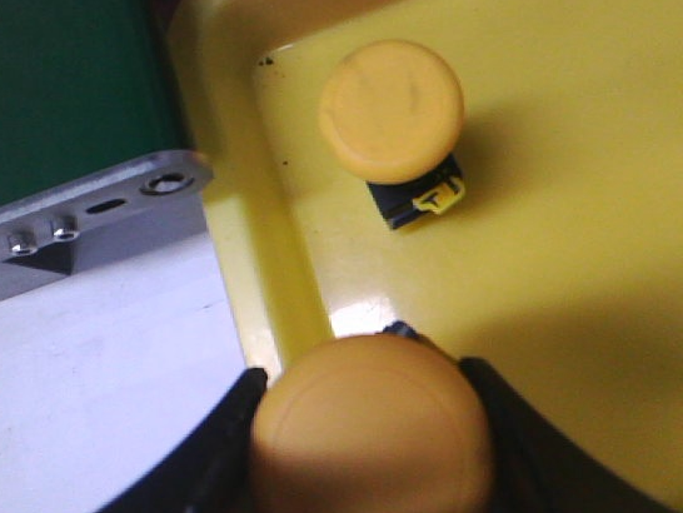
> Tell me the distance from the viewpoint to the spot at (663, 287).
21.2 cm
> Say the depth of the spot at (144, 375).
24.1 cm
> Which is closer to where the photo was taken from, the spot at (579, 34) or the spot at (519, 511)?
The spot at (519, 511)
> The spot at (189, 24) from the spot at (519, 511), distance?
19.8 cm
> Can you tell how far the spot at (663, 391) is from the camera?
20.8 cm
> camera to the spot at (243, 103) distance pls
23.4 cm
> distance camera the spot at (189, 24)
22.0 cm
